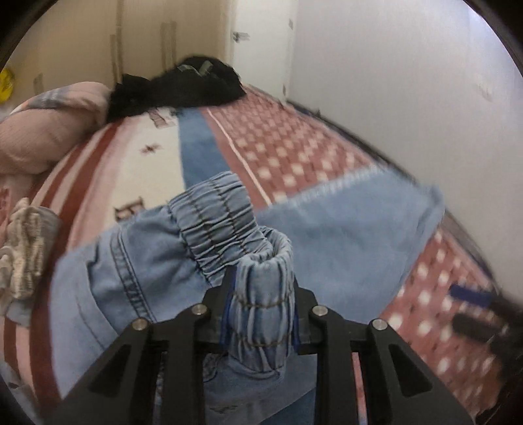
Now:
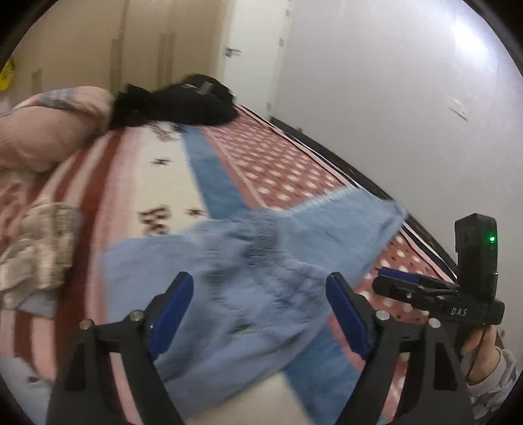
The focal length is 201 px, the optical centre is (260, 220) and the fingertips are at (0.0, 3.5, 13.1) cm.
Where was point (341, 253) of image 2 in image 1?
[365, 260]
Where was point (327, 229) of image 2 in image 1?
[345, 226]
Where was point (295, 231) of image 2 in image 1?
[301, 229]
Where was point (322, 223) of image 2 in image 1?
[339, 216]
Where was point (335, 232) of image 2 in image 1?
[357, 230]
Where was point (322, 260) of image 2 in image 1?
[335, 272]
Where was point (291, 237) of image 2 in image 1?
[295, 237]
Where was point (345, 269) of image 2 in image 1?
[370, 285]
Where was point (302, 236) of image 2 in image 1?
[310, 235]
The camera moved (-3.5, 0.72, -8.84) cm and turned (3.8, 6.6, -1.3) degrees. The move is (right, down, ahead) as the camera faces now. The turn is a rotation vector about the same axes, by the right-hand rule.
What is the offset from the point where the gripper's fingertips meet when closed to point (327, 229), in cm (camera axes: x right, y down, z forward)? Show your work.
Same point in image 1: (345, 226)
Lens distortion: small
With the camera's turn undone = (345, 226) rotated by (-3.8, -6.6, 1.3) degrees = (319, 240)
Shift in y = 240 − 229 = 11 px
Pixels from centre = 240 − 220 = 20 px
Depth = (focal length × move down − pixels from centre × move ahead) / shift = (201 × 0.72 − 20 × (-8.84)) / 11 = (144.72 − (-176.8)) / 11 = 321.52 / 11 = 29.2 cm
Right of the camera ≈ 10.1 cm
Down from the camera ≈ 1.4 cm
Offset = (right, down, depth) − fingertips = (10.1, 1.4, 29.2) − (0.0, 3.5, 13.1) = (10.1, -2.1, 16.1) cm
Between the fingers? no
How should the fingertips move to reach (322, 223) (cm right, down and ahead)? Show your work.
Same point in image 1: (339, 216)
Lens distortion: small
With the camera's turn undone = (339, 216) rotated by (-3.8, -6.6, 1.3) degrees = (313, 231)
Shift in x = 313 − 322 = -9 px, too small to triangulate
Depth by eye ≈ 30.5 cm
Right of the camera ≈ 9.8 cm
Down from the camera ≈ 0.5 cm
Offset = (right, down, depth) − fingertips = (9.8, 0.5, 30.5) − (0.0, 3.5, 13.1) = (9.8, -3.0, 17.4) cm
Between the fingers? no
